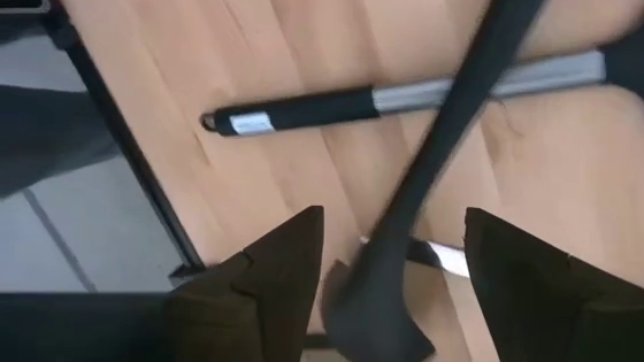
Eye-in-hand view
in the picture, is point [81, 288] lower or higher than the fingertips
Lower.
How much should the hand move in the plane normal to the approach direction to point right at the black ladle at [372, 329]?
Left 6 millimeters, down 116 millimeters.
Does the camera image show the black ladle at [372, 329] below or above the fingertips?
Below.
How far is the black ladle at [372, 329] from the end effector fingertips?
139 millimeters.
